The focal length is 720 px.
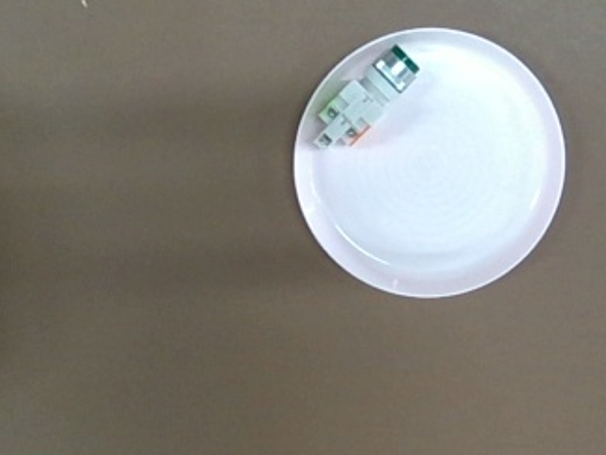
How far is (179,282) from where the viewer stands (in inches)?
21.57

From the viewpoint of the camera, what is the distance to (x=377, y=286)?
1.694 feet

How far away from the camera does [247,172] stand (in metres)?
0.522

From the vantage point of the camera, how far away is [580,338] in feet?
1.701

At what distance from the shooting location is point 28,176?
543mm

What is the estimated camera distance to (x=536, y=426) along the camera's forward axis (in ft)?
1.769

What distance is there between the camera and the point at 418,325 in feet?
1.745

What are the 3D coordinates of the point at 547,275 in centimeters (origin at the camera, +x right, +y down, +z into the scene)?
(17.9, 3.5, 51.0)

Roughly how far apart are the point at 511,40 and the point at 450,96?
2.16 inches

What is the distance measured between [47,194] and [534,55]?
35.8cm

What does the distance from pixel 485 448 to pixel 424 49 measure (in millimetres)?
307

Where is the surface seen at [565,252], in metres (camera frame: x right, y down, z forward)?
(0.191, 0.018, 0.505)

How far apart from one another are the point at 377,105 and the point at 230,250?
156 mm

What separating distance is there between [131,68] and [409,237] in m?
0.225

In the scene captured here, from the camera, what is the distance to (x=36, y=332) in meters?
0.573

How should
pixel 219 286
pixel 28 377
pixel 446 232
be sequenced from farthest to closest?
pixel 28 377 > pixel 219 286 > pixel 446 232

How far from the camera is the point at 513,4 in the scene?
1.547 feet

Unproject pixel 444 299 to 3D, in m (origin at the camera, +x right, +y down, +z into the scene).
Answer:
(0.105, 0.053, 0.525)

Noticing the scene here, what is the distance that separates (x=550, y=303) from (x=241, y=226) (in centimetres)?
23.4

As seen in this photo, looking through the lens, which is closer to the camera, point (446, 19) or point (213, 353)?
point (446, 19)

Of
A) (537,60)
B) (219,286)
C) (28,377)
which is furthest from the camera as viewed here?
(28,377)

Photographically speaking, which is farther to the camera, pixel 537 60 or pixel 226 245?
pixel 226 245
